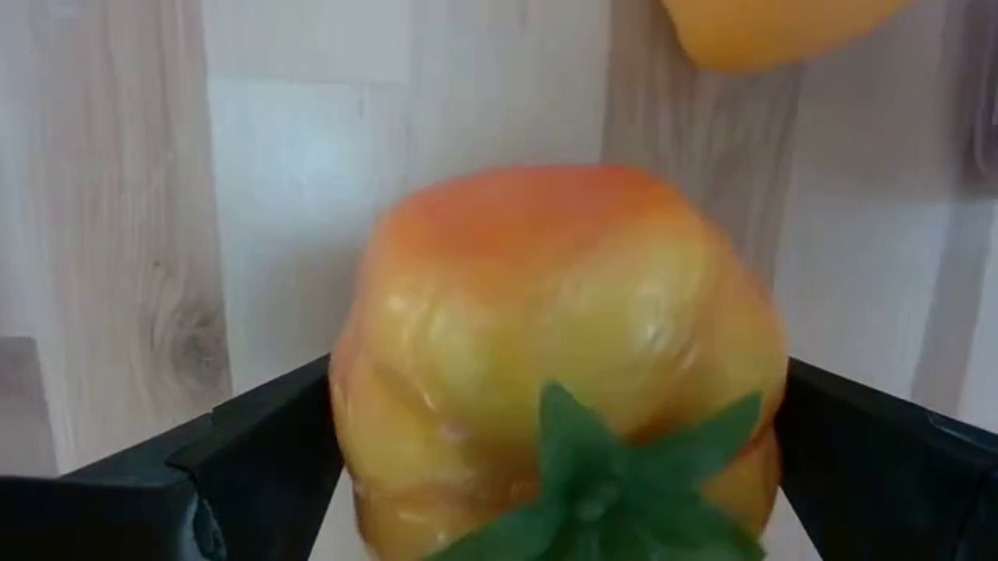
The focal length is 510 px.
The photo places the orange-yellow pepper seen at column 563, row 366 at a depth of 6.5 cm.
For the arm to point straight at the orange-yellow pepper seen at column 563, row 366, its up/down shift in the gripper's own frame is 2.3 cm up.
